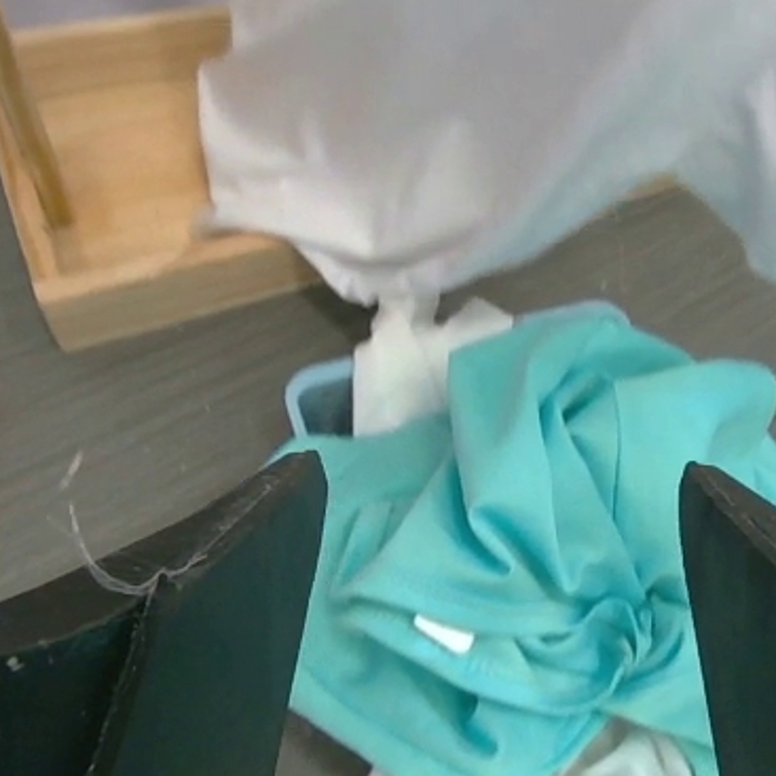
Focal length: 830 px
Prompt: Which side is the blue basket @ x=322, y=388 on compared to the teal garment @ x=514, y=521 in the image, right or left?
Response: Left.

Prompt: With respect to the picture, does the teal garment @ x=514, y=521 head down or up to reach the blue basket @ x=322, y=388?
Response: Up.

